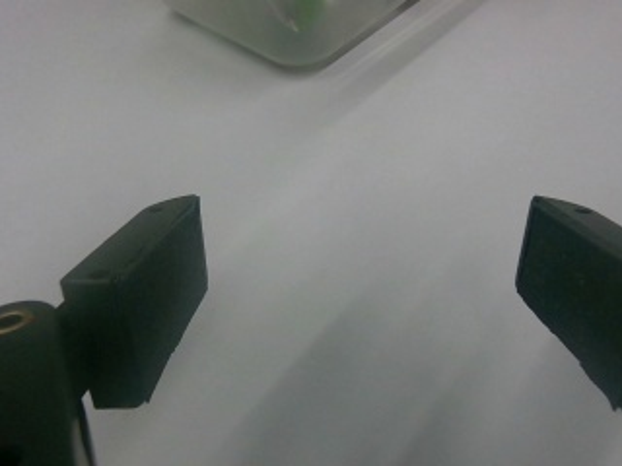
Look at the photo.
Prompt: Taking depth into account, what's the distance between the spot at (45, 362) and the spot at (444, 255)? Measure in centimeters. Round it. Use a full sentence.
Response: Measured in 3D, the distance from the spot at (45, 362) to the spot at (444, 255) is 12cm.

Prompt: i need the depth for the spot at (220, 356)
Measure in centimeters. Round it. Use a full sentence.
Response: The spot at (220, 356) appears at a camera distance of 13cm.

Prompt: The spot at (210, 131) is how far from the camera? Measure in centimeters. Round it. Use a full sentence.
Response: In camera coordinates, the spot at (210, 131) has a depth of 20cm.

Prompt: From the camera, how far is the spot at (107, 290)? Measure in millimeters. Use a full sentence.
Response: From the lens, the spot at (107, 290) is about 70mm away.

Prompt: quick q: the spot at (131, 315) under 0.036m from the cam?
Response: no

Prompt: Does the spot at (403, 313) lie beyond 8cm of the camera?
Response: yes

